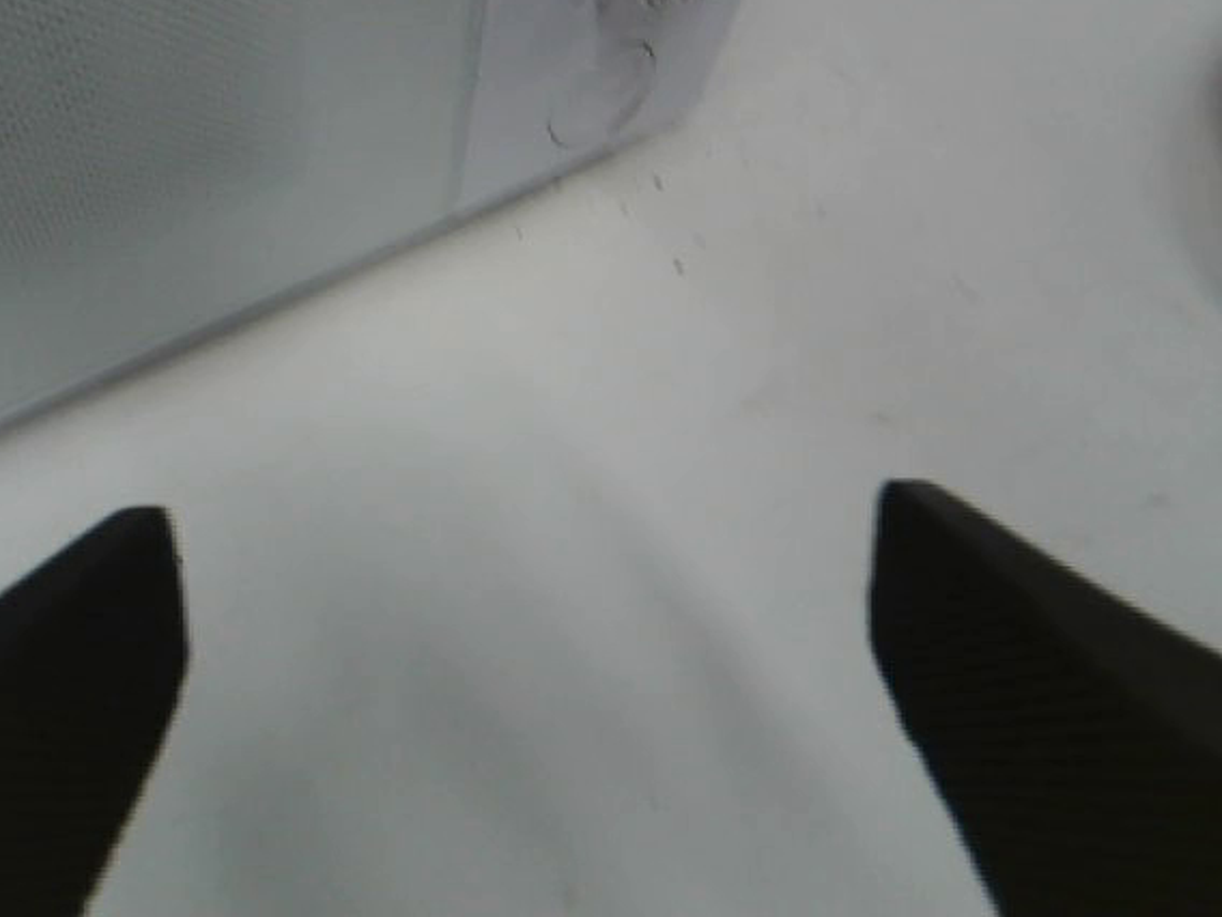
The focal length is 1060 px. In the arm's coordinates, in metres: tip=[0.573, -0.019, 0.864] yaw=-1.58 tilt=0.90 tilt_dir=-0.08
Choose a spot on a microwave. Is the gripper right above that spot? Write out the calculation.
Microwave: pixel (149, 108)
Where the gripper would land: (455, 807)
Gap right in the picture ≈ -0.070 m
Gap up in the picture ≈ 0.113 m
Picture right, in the arm's axes = (cos(yaw), sin(yaw)) = (cos(-1.58), sin(-1.58)) = (-0.009, -1.000)
Picture up, in the arm's axes = (-sin(yaw), cos(yaw)) = (1.000, -0.009)
Move = gap right × picture right + gap up × picture up = -0.070 × (-0.009, -1.000) + 0.113 × (1.000, -0.009) = (0.114, 0.069) m
Goal = tip + move = (0.573, -0.019) + (0.114, 0.069) = (0.687, 0.050) m
Distance to move = √(0.114² + 0.069²) = 0.133 m
Lined up (within 0.02 m)? 0.133 ≥ 0.02, so no
